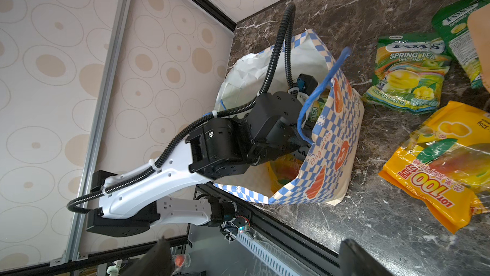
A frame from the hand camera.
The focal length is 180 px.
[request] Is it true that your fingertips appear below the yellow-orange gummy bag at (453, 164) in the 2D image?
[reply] Yes
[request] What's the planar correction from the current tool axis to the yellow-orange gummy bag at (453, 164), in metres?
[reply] Right 0.309 metres and down 0.063 metres
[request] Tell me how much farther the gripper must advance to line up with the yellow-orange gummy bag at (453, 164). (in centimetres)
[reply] Around 17.5 centimetres
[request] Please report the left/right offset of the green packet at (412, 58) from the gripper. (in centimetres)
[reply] Right 30.3 centimetres
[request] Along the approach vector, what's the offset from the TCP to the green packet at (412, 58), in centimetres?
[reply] Around 31.7 centimetres
